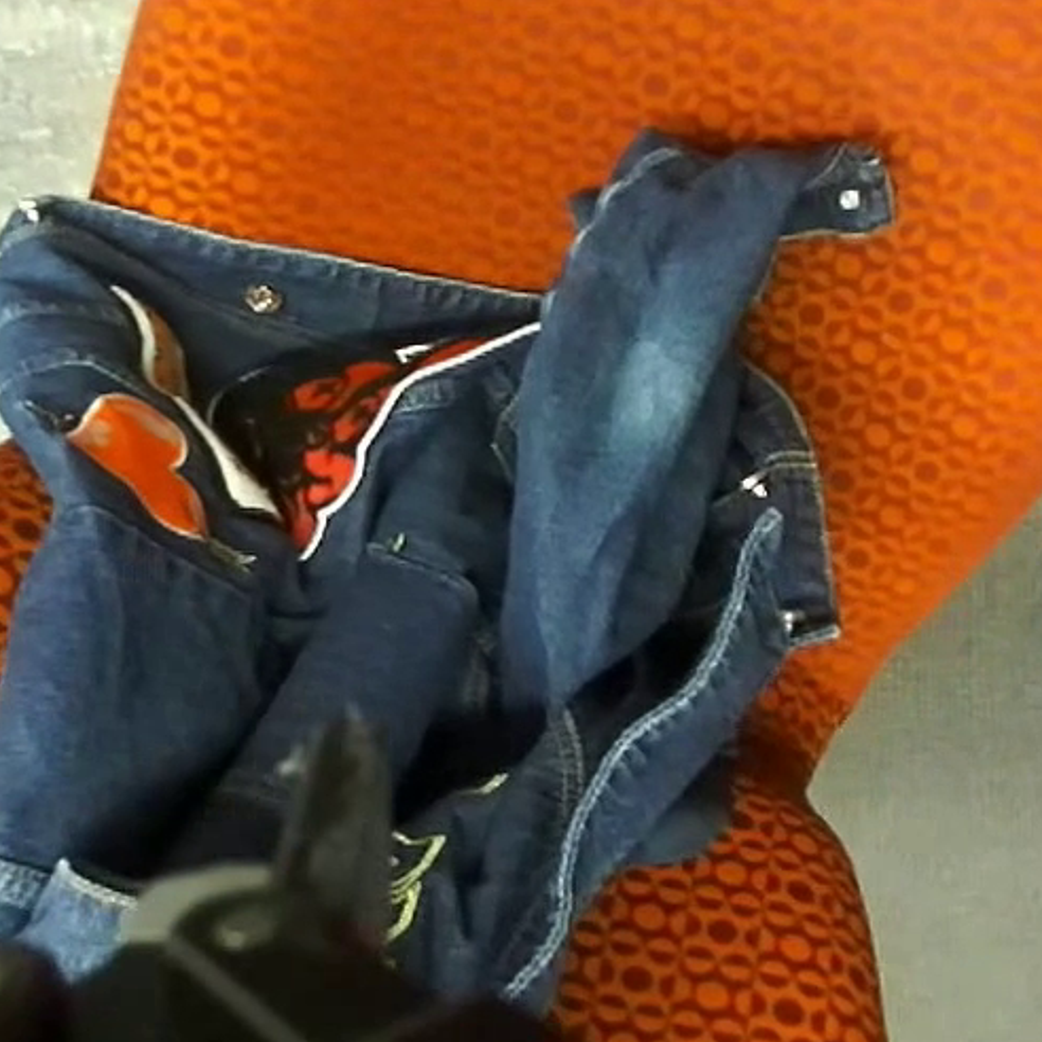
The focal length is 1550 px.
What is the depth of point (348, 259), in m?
0.760
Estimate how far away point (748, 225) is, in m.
0.640
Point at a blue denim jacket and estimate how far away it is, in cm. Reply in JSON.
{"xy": [441, 498], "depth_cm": 66.3}
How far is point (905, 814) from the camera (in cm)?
160.9
